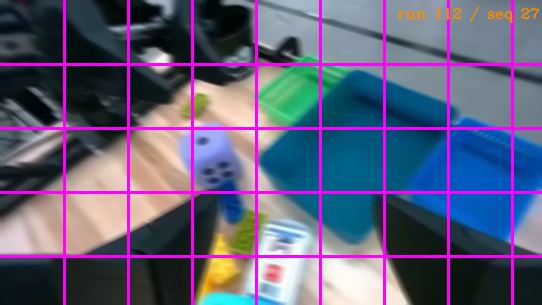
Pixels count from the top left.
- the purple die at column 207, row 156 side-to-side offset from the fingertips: left by 11 centimetres
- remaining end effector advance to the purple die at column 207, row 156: 29 centimetres
